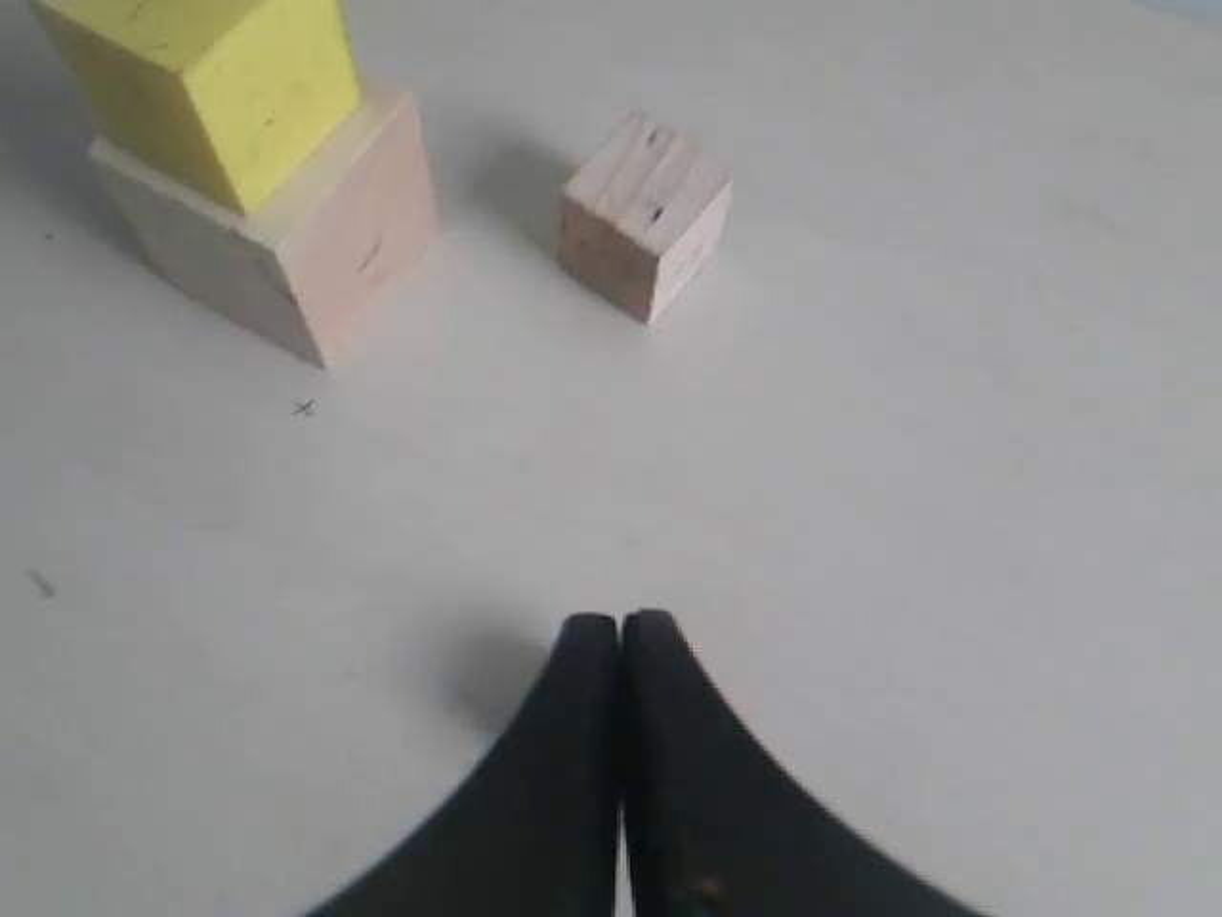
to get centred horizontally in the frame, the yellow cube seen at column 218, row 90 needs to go right.
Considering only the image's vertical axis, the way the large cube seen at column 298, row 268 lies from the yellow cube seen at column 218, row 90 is down.
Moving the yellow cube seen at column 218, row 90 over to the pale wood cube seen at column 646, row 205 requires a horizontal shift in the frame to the right.
